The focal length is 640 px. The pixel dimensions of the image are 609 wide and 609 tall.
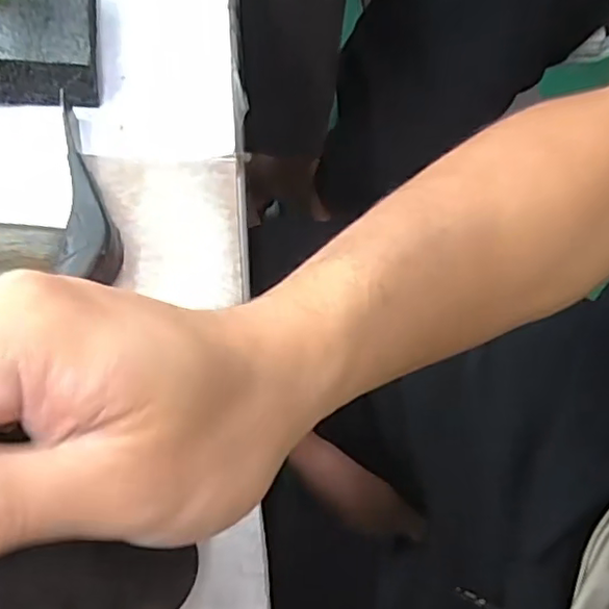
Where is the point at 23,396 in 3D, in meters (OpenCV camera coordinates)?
(-0.067, 0.022, 0.145)

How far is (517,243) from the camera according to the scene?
27.7 cm

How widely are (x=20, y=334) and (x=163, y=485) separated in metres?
0.049

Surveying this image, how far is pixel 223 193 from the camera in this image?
1.147ft

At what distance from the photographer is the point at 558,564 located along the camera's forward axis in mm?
358

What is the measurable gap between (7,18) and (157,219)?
139mm

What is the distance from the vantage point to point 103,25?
397 millimetres

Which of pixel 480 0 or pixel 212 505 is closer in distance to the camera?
pixel 212 505

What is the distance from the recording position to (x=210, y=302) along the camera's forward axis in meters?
0.319

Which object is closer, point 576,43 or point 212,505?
point 212,505

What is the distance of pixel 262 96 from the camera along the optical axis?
60.6cm

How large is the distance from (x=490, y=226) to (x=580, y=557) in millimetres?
216

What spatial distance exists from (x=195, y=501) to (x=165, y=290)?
17.8 centimetres

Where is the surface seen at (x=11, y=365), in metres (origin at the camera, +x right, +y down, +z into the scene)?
(-0.068, 0.014, 0.142)

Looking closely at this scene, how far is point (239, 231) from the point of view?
0.343 metres

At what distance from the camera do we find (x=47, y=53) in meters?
0.343

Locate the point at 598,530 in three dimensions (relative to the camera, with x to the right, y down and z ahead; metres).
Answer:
(0.166, 0.130, 0.366)

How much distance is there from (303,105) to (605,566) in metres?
0.456

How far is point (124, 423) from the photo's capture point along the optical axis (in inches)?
5.87

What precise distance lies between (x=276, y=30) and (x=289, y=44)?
0.058ft

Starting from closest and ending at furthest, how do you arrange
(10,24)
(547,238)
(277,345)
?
(277,345) → (547,238) → (10,24)

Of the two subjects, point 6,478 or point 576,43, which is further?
point 576,43

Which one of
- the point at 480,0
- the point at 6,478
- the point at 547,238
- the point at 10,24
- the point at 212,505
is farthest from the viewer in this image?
the point at 480,0
